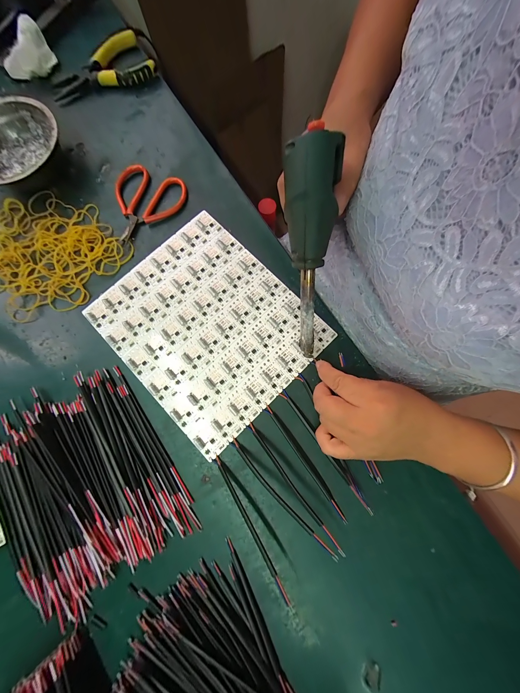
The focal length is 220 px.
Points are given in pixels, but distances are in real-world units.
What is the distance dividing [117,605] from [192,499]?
0.117 meters

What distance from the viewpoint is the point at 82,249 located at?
11.22 inches

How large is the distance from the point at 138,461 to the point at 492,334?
32.5 cm

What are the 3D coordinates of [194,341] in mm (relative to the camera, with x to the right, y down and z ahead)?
(-79, -6, 269)

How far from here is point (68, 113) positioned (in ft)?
1.044

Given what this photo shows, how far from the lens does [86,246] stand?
11.25 inches

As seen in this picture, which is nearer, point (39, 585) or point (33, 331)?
point (39, 585)

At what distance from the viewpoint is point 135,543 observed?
8.71 inches

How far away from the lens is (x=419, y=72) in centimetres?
14.7

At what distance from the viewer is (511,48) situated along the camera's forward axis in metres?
0.113

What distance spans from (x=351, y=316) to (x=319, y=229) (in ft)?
0.428

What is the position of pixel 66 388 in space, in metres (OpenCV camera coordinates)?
(-0.224, 0.049, 0.261)

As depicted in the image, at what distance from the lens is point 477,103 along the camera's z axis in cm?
13.0

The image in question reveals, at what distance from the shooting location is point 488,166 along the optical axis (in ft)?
0.428

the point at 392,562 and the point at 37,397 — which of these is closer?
the point at 392,562

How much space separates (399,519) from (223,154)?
93.4 cm

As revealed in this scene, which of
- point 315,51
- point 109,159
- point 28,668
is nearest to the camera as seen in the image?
point 28,668

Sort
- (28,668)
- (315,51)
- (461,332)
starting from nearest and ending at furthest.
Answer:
(461,332) < (28,668) < (315,51)

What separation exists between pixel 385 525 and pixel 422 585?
62 mm

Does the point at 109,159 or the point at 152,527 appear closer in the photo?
the point at 152,527

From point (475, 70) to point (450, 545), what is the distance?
0.375m

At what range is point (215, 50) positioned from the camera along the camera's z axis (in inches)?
21.74

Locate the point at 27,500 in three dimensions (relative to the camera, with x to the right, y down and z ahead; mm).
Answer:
(-240, 159, 232)
